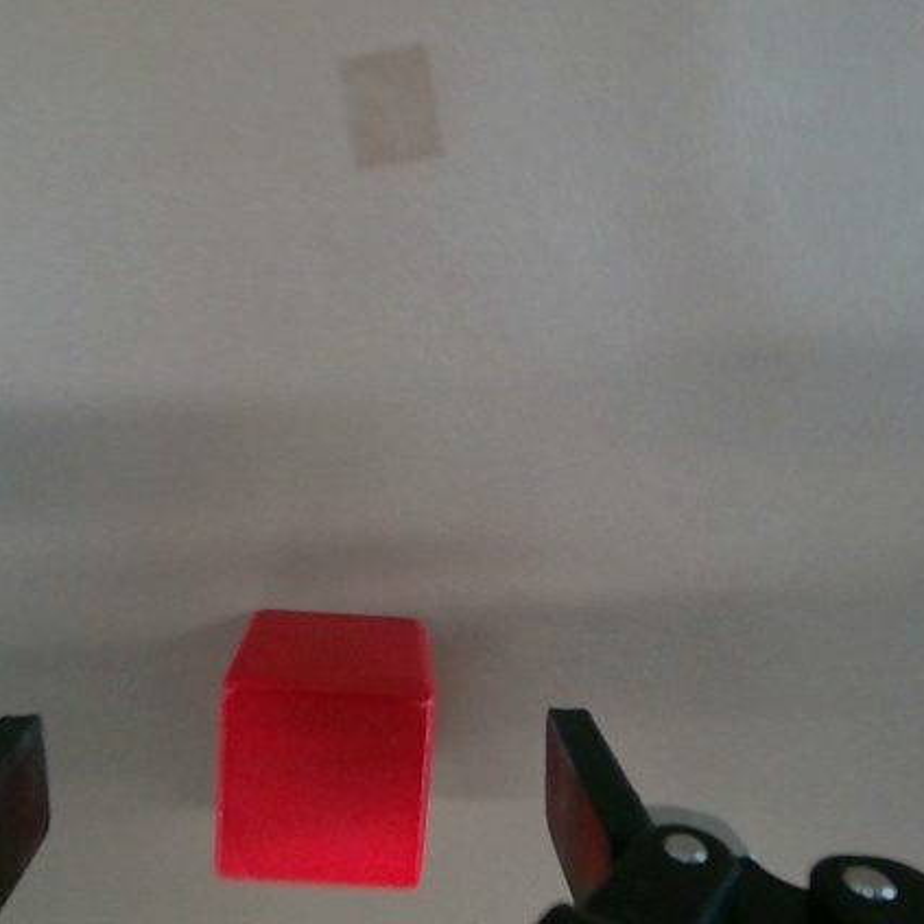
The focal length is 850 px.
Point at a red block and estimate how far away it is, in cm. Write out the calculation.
Pixel: (324, 778)
Edges: (220, 744), (432, 755)
Size in pixels = √((432 - 220)² + (755 - 744)²) = 212 px
Actual size ≈ 4.7 cm
Depth = focal length · actual size / size in pixels = 850 · 4.7 / 212 = 18.8 cm
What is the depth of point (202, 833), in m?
0.239
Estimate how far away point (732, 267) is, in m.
0.223
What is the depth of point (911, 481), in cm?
22.7
